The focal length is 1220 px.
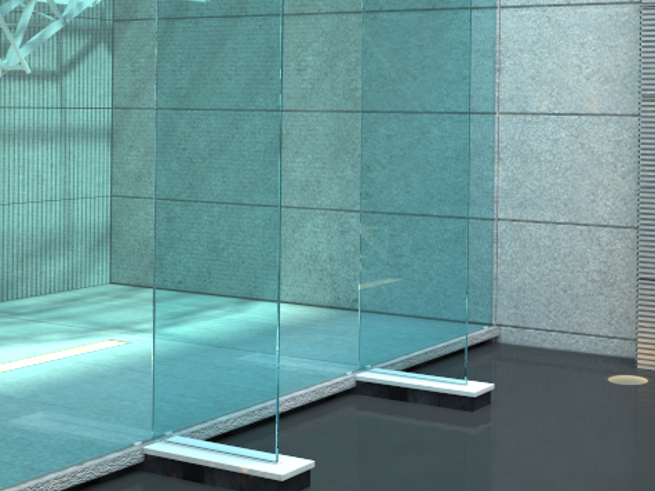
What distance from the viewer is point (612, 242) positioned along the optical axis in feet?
14.4

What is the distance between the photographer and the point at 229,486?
293 centimetres

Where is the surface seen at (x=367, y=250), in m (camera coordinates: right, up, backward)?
(0.13, -0.01, -3.85)

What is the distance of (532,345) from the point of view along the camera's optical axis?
4605 millimetres

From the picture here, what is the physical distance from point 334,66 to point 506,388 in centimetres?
116

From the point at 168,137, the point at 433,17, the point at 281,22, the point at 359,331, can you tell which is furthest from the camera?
the point at 359,331

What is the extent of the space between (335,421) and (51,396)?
96cm

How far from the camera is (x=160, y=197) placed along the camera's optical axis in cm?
305

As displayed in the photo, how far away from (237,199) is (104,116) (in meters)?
0.37

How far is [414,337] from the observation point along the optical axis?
378 centimetres

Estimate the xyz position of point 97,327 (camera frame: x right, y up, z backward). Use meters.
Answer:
(-0.53, -0.19, -2.94)

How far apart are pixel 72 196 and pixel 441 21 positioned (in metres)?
1.33

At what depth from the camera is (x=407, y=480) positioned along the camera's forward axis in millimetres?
2986

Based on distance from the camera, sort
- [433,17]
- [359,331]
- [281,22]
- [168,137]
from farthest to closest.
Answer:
[359,331], [433,17], [168,137], [281,22]

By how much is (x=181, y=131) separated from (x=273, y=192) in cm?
31

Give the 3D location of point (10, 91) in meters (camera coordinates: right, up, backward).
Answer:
(-0.68, 0.33, -2.66)

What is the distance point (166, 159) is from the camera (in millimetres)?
3033

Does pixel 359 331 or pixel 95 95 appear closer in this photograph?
pixel 95 95

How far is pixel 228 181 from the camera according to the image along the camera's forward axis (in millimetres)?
2930

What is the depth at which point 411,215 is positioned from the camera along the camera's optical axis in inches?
147

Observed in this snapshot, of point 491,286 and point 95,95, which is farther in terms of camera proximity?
point 491,286

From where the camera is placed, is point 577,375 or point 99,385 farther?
point 577,375

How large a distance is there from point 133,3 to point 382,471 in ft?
4.22
